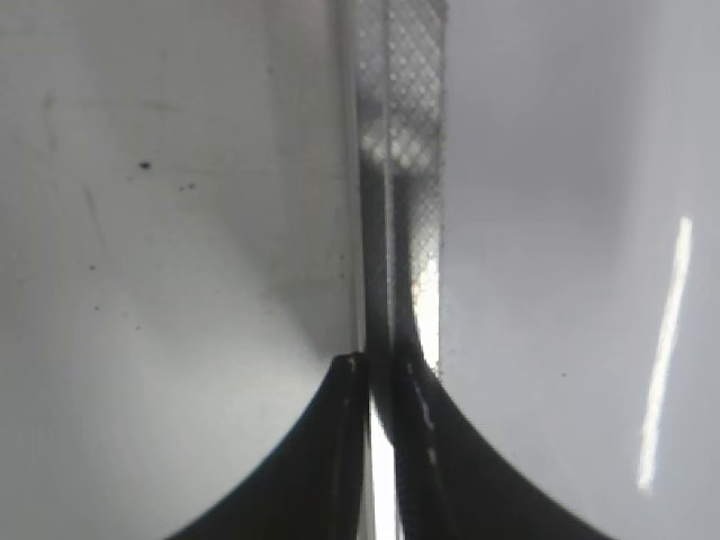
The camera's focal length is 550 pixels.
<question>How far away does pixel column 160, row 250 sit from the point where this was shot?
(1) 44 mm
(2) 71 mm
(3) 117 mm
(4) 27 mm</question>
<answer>(3) 117 mm</answer>
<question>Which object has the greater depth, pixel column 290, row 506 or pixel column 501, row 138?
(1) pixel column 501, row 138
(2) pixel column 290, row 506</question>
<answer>(1) pixel column 501, row 138</answer>
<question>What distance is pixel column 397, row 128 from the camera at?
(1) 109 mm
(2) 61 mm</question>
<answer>(1) 109 mm</answer>
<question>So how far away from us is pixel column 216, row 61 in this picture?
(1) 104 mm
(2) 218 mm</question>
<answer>(1) 104 mm</answer>
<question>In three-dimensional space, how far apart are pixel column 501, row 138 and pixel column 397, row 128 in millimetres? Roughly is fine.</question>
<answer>22 mm</answer>
